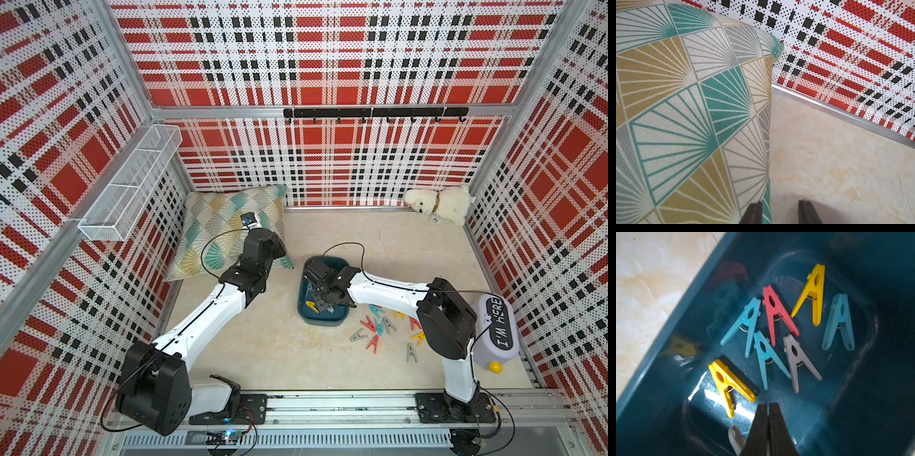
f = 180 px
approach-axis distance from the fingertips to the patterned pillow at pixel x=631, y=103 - 8.7 cm
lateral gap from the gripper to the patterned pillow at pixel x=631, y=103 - left: 13.5 cm
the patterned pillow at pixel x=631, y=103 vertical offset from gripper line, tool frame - up: 1.8 cm
